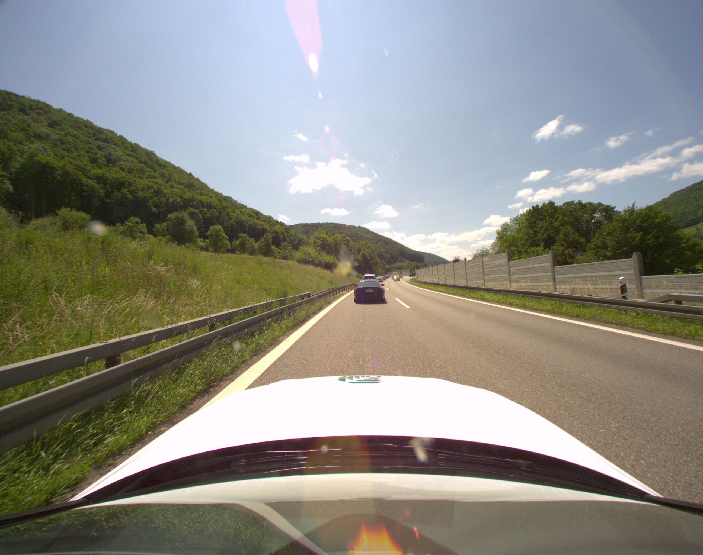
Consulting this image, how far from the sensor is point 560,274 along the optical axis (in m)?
12.9

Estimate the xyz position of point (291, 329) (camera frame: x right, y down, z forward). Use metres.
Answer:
(-1.94, 1.59, 7.90)

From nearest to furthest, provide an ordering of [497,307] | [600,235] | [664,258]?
[497,307], [664,258], [600,235]

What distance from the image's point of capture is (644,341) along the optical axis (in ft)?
18.8

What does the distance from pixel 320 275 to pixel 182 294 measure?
32234mm

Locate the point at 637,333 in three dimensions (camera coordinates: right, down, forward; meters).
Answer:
(6.86, 1.39, 6.42)

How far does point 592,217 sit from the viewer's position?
153ft

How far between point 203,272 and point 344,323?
28.7ft

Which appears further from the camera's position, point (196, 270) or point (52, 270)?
point (196, 270)

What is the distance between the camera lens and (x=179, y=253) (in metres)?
14.0

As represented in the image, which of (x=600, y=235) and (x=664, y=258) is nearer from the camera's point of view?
(x=664, y=258)

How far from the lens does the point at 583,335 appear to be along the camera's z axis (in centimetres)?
640

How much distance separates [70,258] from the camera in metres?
7.91

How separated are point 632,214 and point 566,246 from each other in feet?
29.7

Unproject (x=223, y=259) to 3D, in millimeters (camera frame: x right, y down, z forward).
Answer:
(-10429, -1254, 20561)

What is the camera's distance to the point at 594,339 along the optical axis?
241 inches

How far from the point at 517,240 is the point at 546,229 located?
18.1 metres

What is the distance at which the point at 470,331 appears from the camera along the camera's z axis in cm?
725

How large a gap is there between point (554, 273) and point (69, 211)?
91.3m

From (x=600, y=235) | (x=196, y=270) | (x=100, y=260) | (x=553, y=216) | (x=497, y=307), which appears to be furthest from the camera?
(x=553, y=216)

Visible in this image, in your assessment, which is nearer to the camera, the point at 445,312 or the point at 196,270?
the point at 445,312

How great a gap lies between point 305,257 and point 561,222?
2013 inches

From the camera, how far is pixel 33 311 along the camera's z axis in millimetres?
4865
